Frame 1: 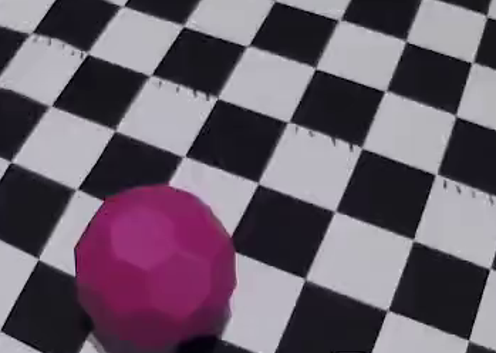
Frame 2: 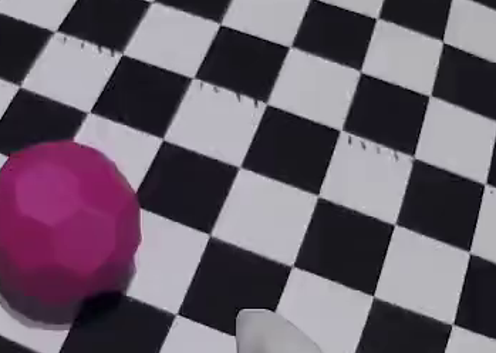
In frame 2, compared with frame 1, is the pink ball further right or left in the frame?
left

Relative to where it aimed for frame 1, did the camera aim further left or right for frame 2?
right

